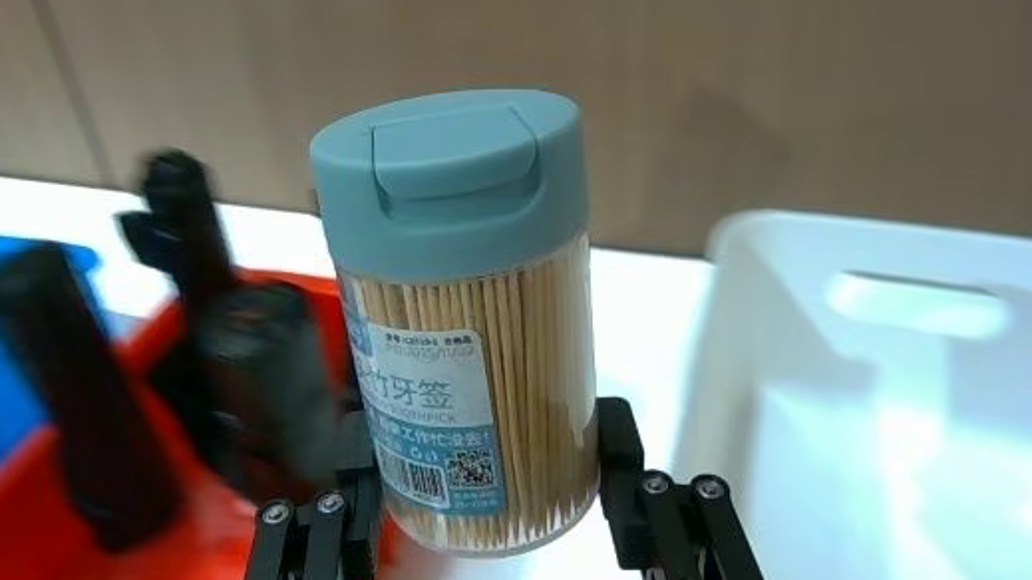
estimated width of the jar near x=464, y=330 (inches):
1.7
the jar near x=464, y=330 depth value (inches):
4.9
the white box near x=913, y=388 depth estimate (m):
0.413
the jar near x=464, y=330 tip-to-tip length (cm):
8.4
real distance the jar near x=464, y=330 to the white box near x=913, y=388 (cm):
38.2
